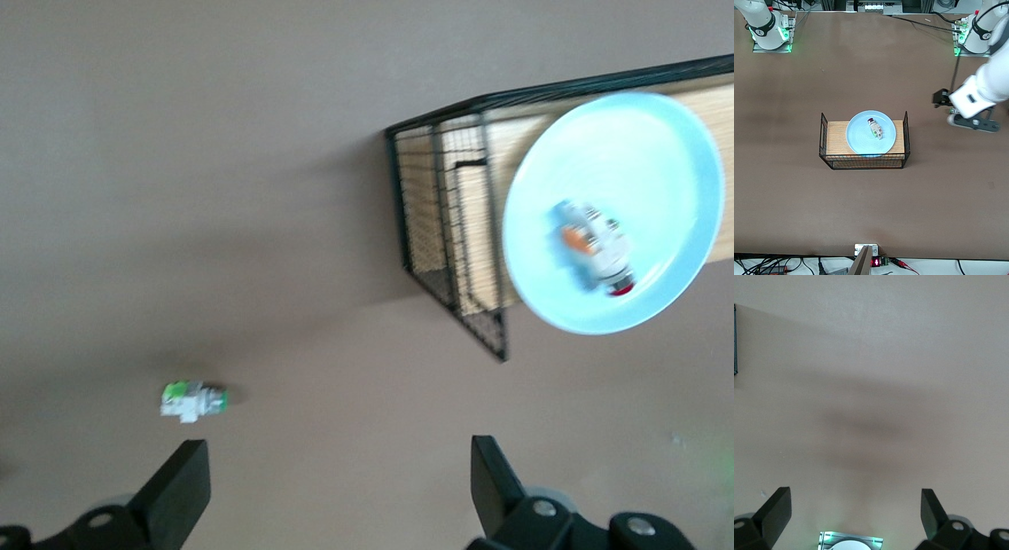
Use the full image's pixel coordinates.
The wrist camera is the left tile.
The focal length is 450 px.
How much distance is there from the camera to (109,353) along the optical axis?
0.48 metres

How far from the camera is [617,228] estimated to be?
12.45 inches

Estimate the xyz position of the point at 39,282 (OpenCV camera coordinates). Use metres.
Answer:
(-0.335, 0.002, 0.446)

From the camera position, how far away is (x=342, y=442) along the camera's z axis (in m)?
0.56

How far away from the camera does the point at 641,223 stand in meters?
0.36

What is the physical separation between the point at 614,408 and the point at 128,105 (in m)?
0.69

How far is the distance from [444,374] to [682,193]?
1.039 feet

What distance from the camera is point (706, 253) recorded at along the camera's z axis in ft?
1.18

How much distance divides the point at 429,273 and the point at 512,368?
19.2 centimetres

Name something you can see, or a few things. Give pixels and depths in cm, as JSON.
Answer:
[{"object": "plate", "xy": [665, 160], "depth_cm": 34.5}, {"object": "red button", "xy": [621, 291], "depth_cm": 33.9}]

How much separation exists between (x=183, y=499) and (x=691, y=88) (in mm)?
421

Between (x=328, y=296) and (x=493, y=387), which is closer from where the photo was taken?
(x=328, y=296)

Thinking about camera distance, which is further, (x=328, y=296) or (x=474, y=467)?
(x=328, y=296)

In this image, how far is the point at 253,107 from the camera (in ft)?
1.43

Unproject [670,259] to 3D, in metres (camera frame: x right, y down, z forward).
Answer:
(0.252, -0.017, 0.371)

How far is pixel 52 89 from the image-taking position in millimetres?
405

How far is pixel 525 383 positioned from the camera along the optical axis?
577 mm

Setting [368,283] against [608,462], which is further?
[608,462]
